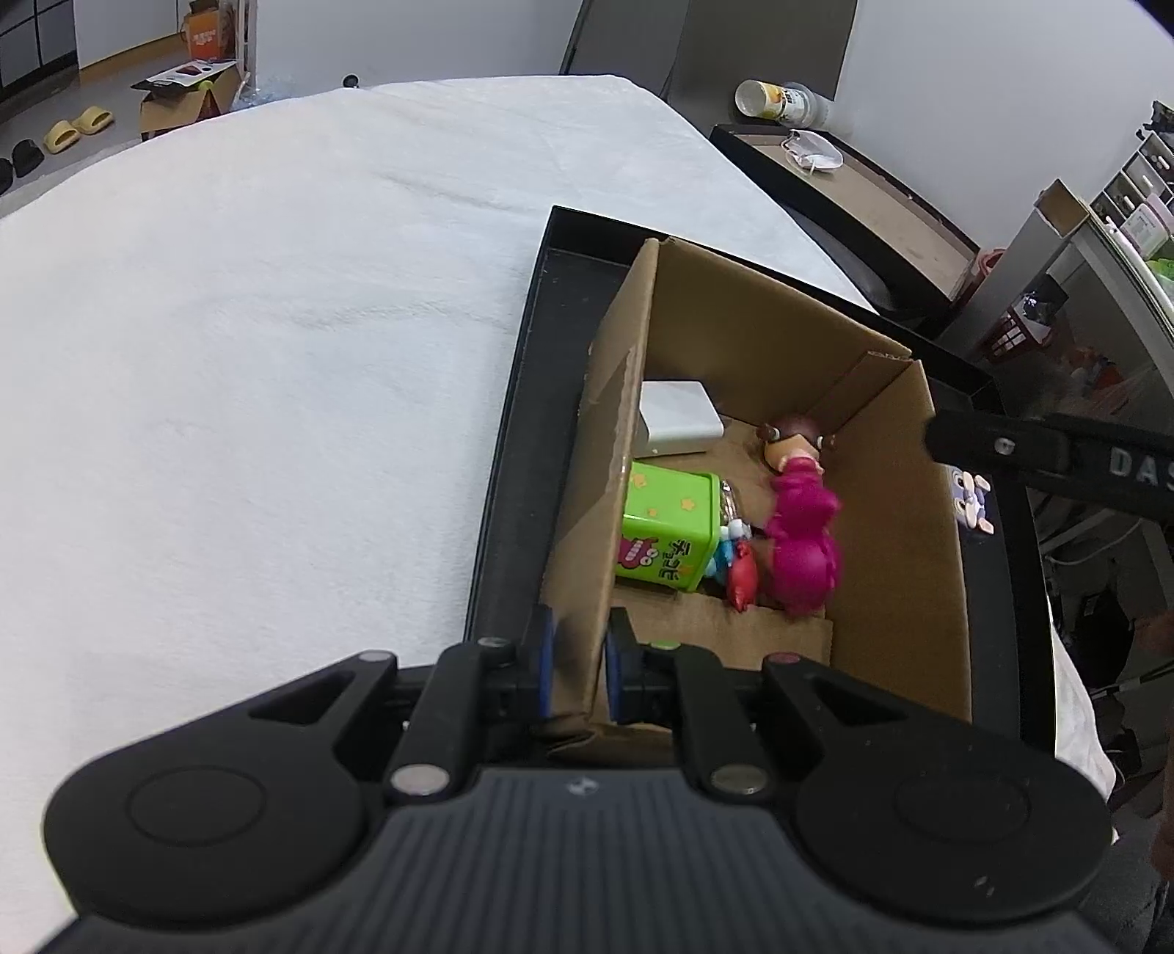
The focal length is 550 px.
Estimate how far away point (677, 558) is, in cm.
21.3
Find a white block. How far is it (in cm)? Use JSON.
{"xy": [679, 419], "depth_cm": 25.7}
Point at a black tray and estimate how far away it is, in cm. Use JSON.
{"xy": [588, 253], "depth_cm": 33.8}
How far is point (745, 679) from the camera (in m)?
0.09
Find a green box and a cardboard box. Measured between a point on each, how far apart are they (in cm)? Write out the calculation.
Green box: pixel (670, 538), depth ~ 20.7 cm
Cardboard box: pixel (690, 312), depth ~ 24.4 cm
Offset across the image ~ 10.3 cm
Depth offset = 24.4 - 20.7 = 3.7 cm
Total distance = sqrt(offset across the image**2 + depth offset**2) = sqrt(10.3**2 + 3.7**2) = 10.9 cm
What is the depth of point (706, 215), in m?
0.42
